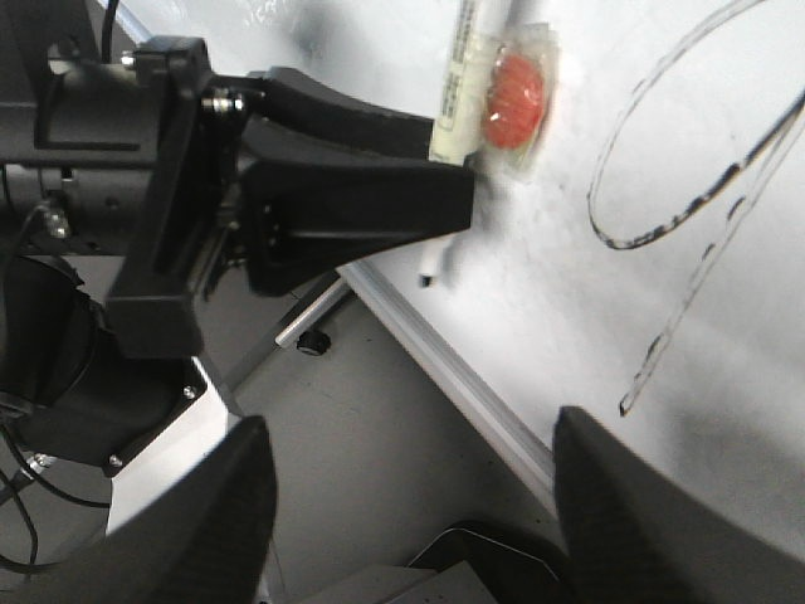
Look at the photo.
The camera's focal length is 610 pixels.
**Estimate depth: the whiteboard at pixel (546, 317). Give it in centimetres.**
22.3

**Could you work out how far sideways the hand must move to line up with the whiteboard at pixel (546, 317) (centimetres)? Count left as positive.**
-5.1

